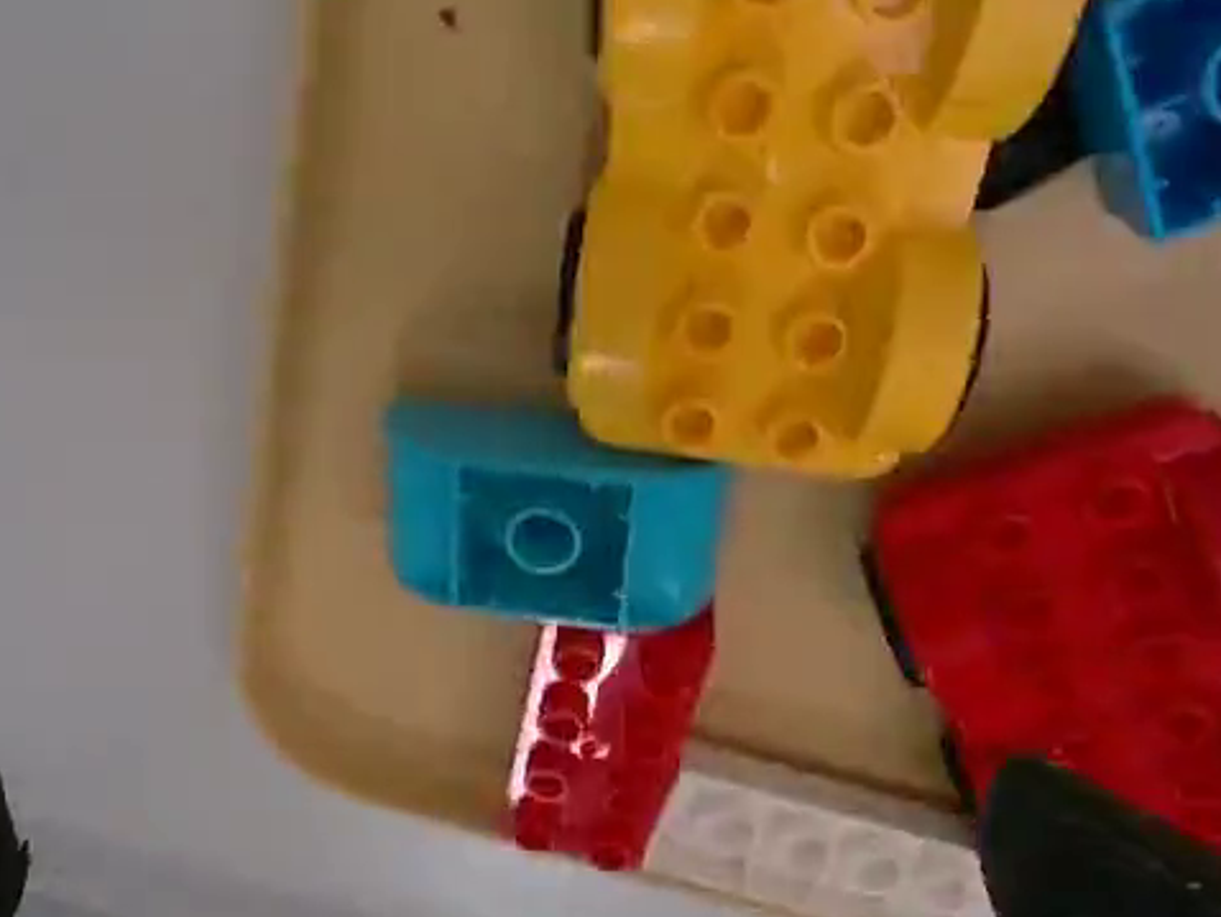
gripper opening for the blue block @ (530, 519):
38 mm
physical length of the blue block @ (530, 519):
59 mm
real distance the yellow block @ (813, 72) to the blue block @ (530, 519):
85 mm
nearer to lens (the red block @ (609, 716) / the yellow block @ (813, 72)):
The yellow block
